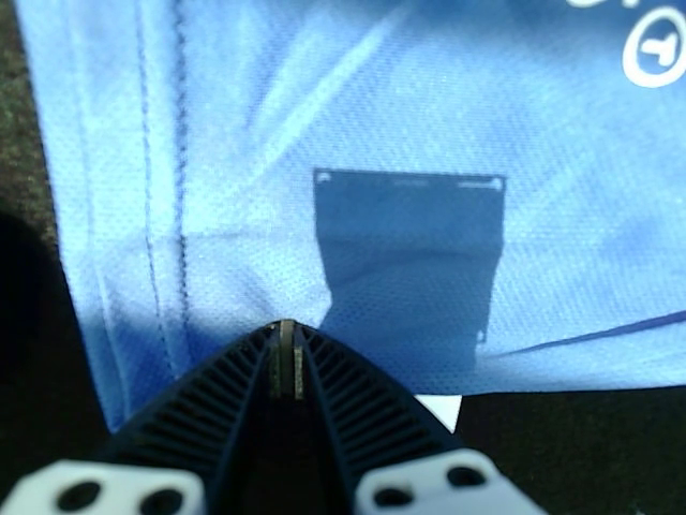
distance from the spot at pixel (583, 469) to the spot at pixel (465, 215) (mm)? Roughly is fine. Leave out the unit.
95
Pick the farther one: the spot at pixel (583, 469) or the spot at pixel (572, 33).
spot at pixel (583, 469)
What distance separates the spot at pixel (465, 215) from the camera (mm)? Roughly is fine. Leave out the unit.
124
Find the distance between the spot at pixel (129, 163) and the camera. [mm] Roughly is fine. Leave out the unit.
114
camera to the spot at pixel (49, 167) distance pls
[mm] Roughly is fine. Leave out the unit.
113
Depth estimate for the spot at pixel (236, 106), please. [mm] Roughly is fine. Leave out the unit.
115
Measure the spot at pixel (444, 202) to the spot at pixel (129, 163), straight line. [mm] Roughly is fine. Leave out the unit.
77
